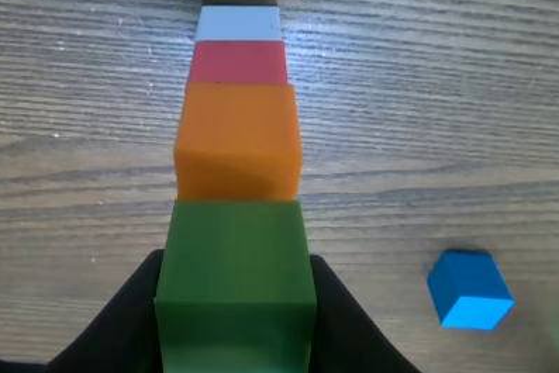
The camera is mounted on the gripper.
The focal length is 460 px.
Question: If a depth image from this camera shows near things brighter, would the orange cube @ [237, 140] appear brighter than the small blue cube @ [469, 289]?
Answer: Yes

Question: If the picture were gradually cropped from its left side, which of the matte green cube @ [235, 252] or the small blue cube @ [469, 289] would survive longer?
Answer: The small blue cube

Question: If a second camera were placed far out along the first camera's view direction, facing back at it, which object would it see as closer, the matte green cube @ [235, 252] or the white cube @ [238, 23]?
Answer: The white cube

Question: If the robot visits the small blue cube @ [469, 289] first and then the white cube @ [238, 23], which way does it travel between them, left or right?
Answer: Left

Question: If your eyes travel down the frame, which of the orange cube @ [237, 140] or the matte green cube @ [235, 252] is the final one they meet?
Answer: The matte green cube

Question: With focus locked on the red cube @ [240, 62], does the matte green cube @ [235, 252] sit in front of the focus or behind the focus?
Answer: In front of the focus

